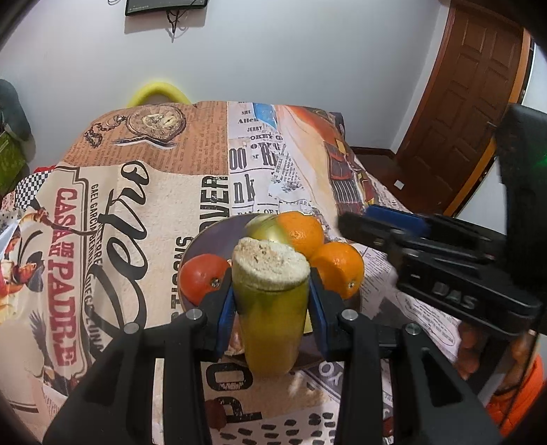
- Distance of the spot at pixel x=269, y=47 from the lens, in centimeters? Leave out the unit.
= 89.5
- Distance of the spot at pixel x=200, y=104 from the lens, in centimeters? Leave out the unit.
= 45.1
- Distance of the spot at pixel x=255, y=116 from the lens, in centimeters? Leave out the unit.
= 44.0
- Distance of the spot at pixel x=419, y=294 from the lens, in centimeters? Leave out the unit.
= 7.1
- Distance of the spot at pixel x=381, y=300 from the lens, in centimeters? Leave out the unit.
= 23.2
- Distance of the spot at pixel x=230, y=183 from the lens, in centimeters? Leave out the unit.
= 33.1
